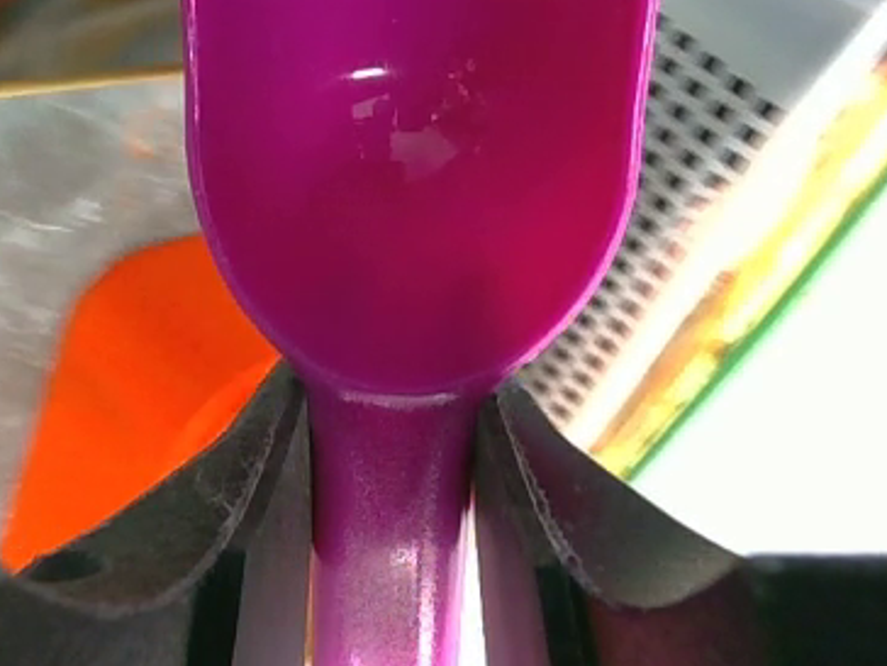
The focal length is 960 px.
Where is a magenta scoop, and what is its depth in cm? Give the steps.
Position in the image: (425, 18)
Edges: (205, 236), (620, 236)
Span in pixels = 620 − 205 = 415 px
Physical span ≈ 5.3 cm
Depth = focal length × physical span ÷ span in pixels = 960 × 5.3 ÷ 415 = 12.3 cm
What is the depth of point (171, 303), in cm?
25.8
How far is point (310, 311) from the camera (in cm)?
12.1
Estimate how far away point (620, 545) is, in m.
0.08
